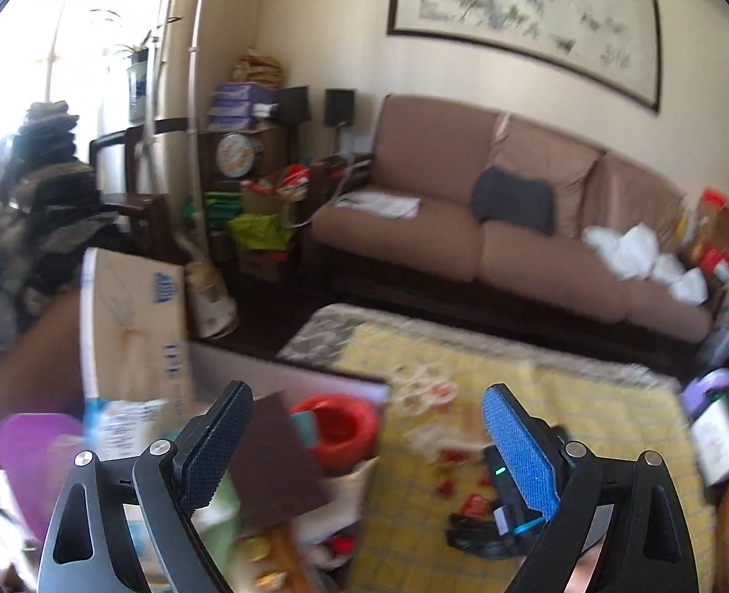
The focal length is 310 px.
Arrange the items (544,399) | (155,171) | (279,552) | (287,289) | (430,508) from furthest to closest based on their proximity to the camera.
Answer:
(287,289)
(155,171)
(544,399)
(430,508)
(279,552)

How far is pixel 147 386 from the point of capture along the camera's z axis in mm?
271

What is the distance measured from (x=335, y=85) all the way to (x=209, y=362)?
1.748 m

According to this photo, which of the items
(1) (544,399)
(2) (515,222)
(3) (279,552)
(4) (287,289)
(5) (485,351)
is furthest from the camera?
(4) (287,289)

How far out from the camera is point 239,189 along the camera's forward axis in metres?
1.461

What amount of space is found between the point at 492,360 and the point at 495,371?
27 mm

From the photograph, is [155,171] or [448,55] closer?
[155,171]

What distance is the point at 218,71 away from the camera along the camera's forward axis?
50.93 inches

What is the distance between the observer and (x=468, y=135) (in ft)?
4.192

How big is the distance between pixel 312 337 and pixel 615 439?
1.897ft

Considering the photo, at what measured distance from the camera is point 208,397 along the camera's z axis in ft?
1.228

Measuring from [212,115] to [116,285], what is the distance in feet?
5.406

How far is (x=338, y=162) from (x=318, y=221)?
26.5cm

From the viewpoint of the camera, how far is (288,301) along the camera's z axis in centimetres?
135.3

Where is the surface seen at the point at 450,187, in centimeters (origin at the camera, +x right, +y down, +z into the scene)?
(40.9, -52.2, 137.6)

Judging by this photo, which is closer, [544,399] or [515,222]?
[544,399]

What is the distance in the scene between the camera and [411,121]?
137.6 centimetres

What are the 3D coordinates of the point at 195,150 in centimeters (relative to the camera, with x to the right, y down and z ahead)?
(-63.8, -54.8, 94.1)

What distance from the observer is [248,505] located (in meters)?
0.172

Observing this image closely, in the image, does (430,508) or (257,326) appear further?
(257,326)

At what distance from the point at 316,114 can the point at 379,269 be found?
111.5 cm

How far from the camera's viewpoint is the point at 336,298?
133.2 centimetres

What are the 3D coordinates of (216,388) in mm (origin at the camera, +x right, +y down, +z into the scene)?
(-199, 123, 369)
